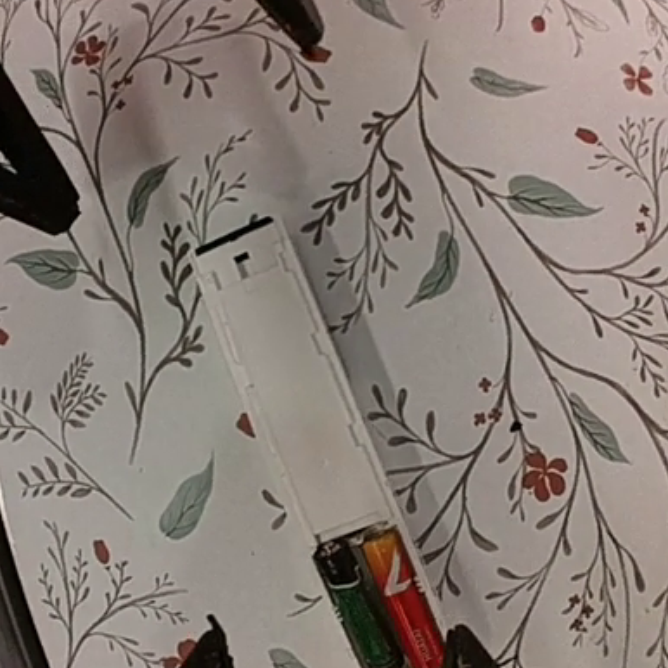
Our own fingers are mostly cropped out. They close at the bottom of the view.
Is the red-orange battery @ (385, 552) on the left or right of the gripper as seen in the photo?

From what I can see, right.

Teleop check — nudging the hand 0.1 metres forward, would it still be short of the red-orange battery @ (385, 552)?

no

